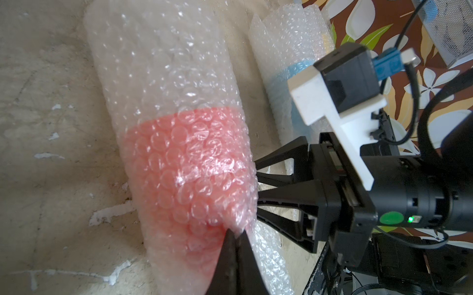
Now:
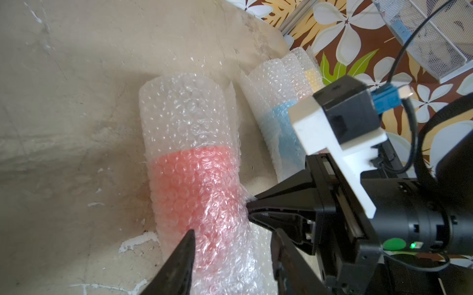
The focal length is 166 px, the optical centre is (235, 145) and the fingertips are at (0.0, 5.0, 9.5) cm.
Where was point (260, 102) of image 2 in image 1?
[273, 57]
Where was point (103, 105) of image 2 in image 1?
[58, 10]
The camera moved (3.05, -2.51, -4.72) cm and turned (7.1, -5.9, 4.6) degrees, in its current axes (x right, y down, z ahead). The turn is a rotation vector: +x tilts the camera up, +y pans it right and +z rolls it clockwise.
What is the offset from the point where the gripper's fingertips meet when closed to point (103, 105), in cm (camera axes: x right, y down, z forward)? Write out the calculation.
Match in image 1: (58, 10)
Lens distortion: small
Corrected for the turn = (58, 10) rotated by (-7.1, 5.9, -4.6) degrees = (95, 63)
Disparity in y = 63 - 105 = -42 px
Pixels from centre = 63 - 145 = -82 px
Depth = (focal length * move down - pixels from centre * move ahead) / disparity = (166 * (-2.51) - (-82) * (-4.72)) / (-42) = (-416.66 - 387.04) / (-42) = -803.7 / (-42) = 19.1 cm
Right of the camera: about -15.3 cm
Down from the camera: about -4.4 cm
Offset = (right, down, depth) - fingertips = (-15.3, -4.4, 19.1) - (0.0, 5.0, 9.5) = (-15.3, -9.4, 9.6) cm
Between the fingers? no
